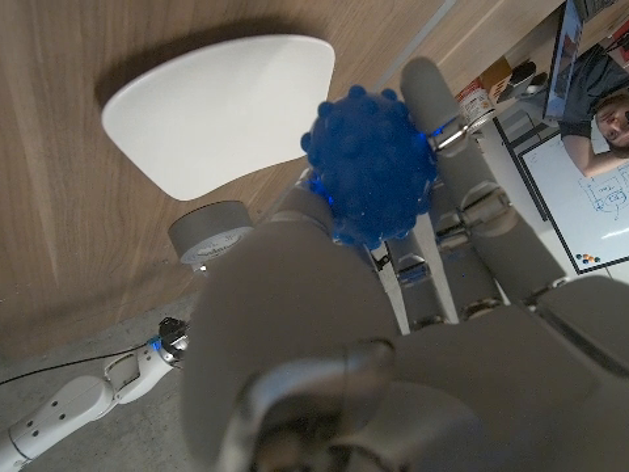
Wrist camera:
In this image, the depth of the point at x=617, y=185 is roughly 1.399 metres.
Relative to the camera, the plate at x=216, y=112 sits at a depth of 0.301 metres.
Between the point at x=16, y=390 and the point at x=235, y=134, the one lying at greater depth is the point at x=16, y=390.
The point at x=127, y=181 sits 0.365 metres from the camera.
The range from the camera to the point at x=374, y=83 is 0.399 metres.
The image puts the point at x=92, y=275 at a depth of 0.566 metres.
